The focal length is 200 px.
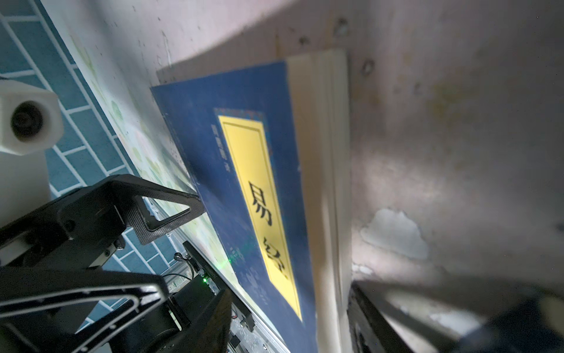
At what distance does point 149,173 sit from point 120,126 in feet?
0.249

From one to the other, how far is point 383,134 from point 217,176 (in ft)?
0.282

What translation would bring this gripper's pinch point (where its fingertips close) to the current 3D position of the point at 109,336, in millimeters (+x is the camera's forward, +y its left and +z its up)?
(13, 96, -28)

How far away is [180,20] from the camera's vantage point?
83 mm

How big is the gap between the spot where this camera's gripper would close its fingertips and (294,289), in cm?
0.7

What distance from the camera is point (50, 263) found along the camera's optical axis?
115 millimetres

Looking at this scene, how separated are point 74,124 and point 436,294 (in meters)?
0.548

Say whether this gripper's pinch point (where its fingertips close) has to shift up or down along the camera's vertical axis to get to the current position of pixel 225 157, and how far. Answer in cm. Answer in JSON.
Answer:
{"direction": "up", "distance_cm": 6.1}

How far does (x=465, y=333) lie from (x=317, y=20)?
0.316ft

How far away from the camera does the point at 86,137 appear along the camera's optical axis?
38.6cm

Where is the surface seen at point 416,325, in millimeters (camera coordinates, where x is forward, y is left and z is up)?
(76, -51, -51)

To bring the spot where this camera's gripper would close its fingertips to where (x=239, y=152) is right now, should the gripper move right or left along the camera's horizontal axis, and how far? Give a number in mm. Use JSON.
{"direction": "left", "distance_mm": 18}

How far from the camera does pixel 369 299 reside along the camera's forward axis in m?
0.089

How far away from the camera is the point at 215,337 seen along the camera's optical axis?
74 millimetres

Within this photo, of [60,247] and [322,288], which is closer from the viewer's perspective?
[322,288]

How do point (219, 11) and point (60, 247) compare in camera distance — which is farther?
point (60, 247)

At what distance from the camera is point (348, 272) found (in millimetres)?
83

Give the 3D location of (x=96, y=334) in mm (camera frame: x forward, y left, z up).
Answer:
(106, 100, -75)

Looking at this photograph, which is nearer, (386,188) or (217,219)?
(386,188)

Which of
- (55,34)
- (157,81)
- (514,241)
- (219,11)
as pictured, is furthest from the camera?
(55,34)

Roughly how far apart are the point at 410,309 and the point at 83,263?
197 mm

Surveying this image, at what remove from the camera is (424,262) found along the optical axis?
2.40 inches

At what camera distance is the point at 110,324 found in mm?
106

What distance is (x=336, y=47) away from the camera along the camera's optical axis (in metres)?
0.049

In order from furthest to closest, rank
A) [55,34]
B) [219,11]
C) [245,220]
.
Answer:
[55,34], [245,220], [219,11]

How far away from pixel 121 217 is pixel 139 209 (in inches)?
0.72

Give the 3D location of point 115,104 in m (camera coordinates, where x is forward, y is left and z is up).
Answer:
(0.254, 0.217, 0.093)
